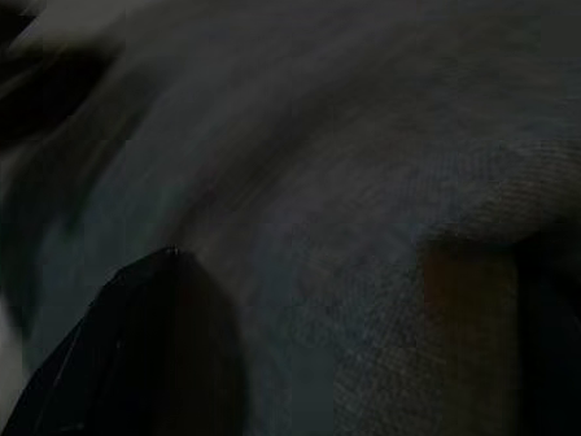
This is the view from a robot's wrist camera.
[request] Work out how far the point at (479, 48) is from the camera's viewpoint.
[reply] 10.6 centimeters
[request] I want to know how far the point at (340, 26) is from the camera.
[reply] 13.6 centimeters
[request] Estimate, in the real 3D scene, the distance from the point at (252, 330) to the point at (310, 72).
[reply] 6.0 centimeters
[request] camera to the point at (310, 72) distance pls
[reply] 12.0 centimeters
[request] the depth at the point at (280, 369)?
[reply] 8.8 centimeters
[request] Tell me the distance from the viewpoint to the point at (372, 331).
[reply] 7.7 centimeters
